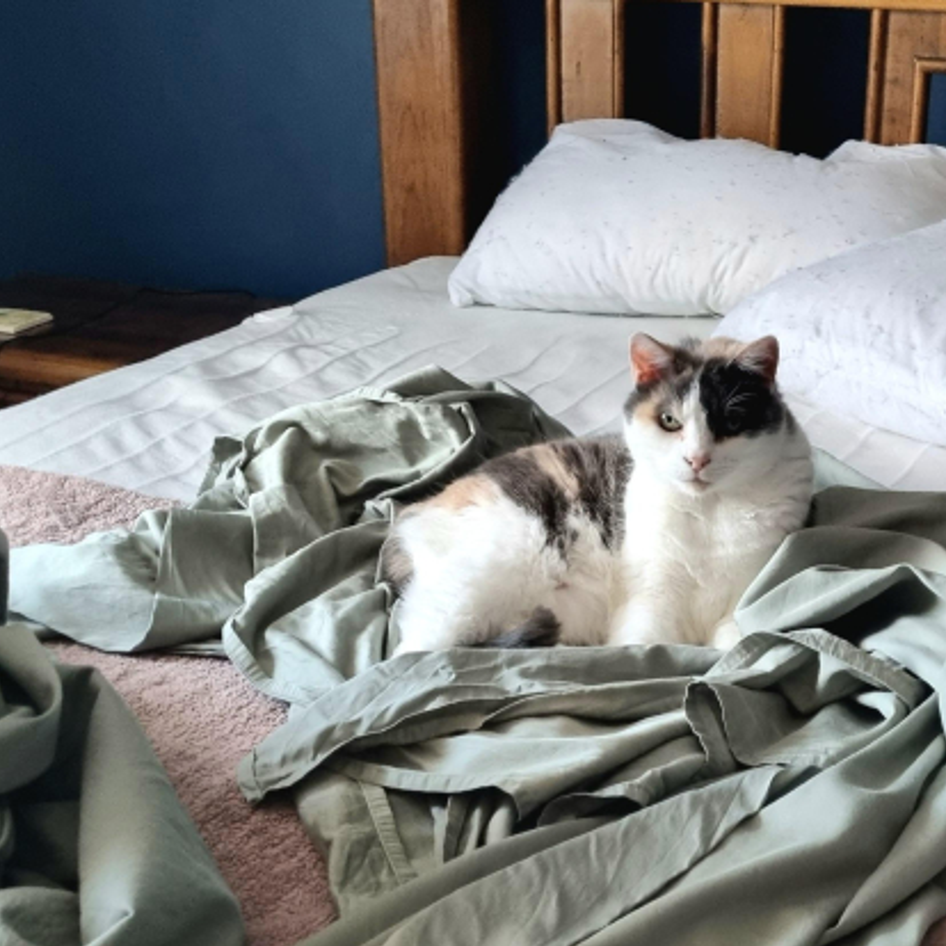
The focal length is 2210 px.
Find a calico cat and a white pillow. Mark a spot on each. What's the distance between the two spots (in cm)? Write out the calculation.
Calico cat: pixel (618, 517), depth: about 184.2 cm
White pillow: pixel (693, 220), depth: about 244.5 cm
Offset across the image: about 36.3 cm
Depth offset = 244.5 - 184.2 = 60.3 cm
Straight-line distance = sqrt(offset across the image^2 + depth offset^2) = sqrt(36.3^2 + 60.3^2) = 70.4 cm
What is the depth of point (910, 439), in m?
2.15
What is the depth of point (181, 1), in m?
2.96
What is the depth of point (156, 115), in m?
3.04
